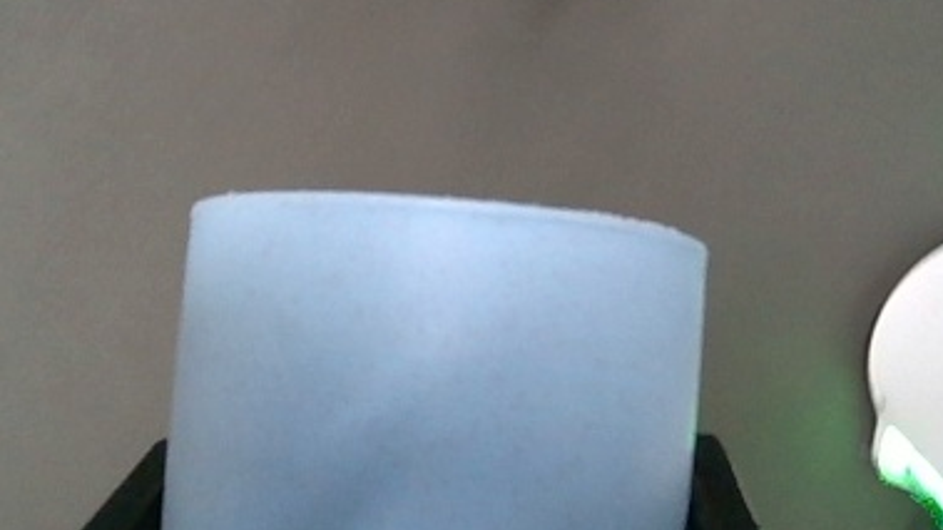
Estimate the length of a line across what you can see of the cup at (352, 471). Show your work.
Actual span ≈ 6.7 cm
Endpoints: (169, 459), (688, 494)
Apparent span = sqrt((688 - 169)^2 + (494 - 459)^2) = 520 px
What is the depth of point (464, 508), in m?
0.104
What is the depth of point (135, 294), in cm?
53.1
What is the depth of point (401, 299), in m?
0.105
